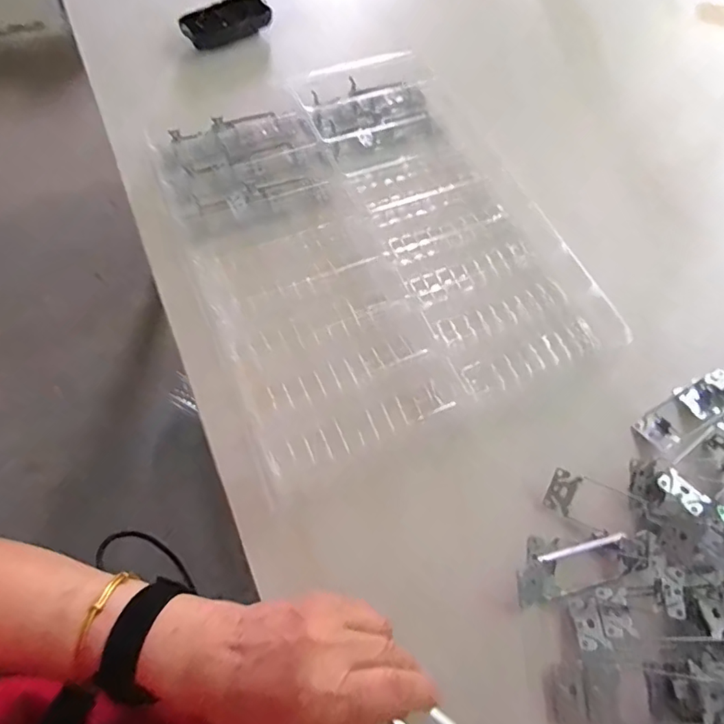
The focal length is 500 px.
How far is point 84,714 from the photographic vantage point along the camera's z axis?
1.181 ft

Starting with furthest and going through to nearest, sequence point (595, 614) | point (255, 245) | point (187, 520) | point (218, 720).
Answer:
point (187, 520) → point (255, 245) → point (595, 614) → point (218, 720)

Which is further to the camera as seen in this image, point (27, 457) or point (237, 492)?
point (27, 457)

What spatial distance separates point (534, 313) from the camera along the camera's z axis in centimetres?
46.8

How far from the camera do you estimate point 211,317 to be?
1.507 feet

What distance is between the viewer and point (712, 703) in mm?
314

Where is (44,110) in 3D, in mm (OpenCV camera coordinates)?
(-1064, -843, 1688)

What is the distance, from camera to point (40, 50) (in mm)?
1620

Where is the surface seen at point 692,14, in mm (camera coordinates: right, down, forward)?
(467, -491, 712)

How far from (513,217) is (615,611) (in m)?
0.36

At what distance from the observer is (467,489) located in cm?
40.9

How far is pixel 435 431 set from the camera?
0.43 m

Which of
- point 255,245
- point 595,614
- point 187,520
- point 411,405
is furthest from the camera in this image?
point 187,520

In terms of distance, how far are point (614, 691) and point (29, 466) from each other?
1.18m

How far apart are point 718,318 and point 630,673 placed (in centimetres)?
36.3

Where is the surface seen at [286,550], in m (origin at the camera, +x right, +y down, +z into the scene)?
(-0.059, 0.148, 0.397)

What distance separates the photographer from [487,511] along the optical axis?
401 mm

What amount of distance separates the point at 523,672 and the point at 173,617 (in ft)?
0.78

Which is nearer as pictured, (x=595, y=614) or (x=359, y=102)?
(x=595, y=614)

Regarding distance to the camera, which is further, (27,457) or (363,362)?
(27,457)

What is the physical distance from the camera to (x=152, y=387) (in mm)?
1247

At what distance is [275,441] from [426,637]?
18.9 cm

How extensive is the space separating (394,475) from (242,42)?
0.56m
